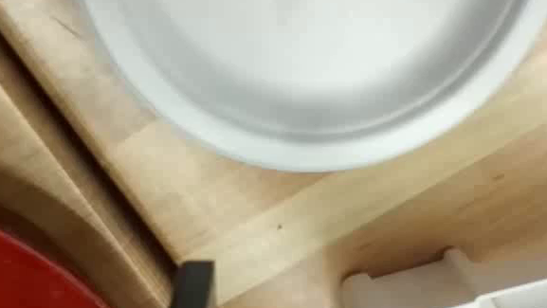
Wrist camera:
Say the depth of the point at (169, 251).
about 0.269 m

Tell me how far it is between the point at (500, 37) and the point at (253, 159).
about 0.090 m

Okay, the point at (85, 50) versus the point at (449, 244): which one's closer to the camera?
the point at (85, 50)

